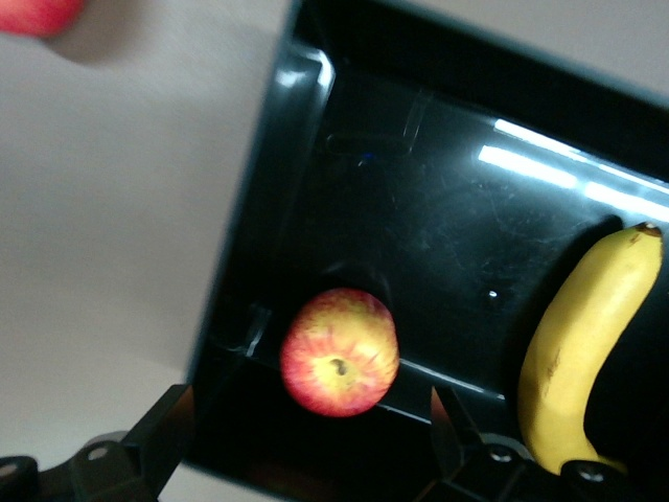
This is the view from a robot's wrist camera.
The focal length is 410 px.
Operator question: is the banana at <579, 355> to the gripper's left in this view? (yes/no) No.
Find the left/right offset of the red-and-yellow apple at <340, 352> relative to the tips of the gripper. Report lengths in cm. right: 1.2
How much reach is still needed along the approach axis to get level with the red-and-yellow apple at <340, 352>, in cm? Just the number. 6.1
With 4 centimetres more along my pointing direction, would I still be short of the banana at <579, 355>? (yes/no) Yes.
